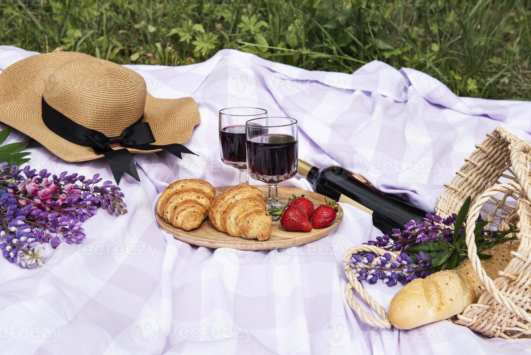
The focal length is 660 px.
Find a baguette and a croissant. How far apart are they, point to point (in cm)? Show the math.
Baguette: at (445, 291), depth ≈ 87.4 cm
Croissant: at (242, 213), depth ≈ 99.4 cm
Gap across the image ≈ 28.9 cm
Depth gap = 99.4 − 87.4 = 12.0 cm
Total distance = √(gap across the image² + depth gap²) = √(28.9² + 12.0²) = 31.3 cm
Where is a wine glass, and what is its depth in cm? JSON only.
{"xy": [272, 152], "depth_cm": 102.2}
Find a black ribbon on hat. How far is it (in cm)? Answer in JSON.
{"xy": [103, 141], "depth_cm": 113.0}
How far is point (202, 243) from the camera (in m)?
1.002
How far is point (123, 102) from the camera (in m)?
1.144
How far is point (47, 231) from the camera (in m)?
0.948
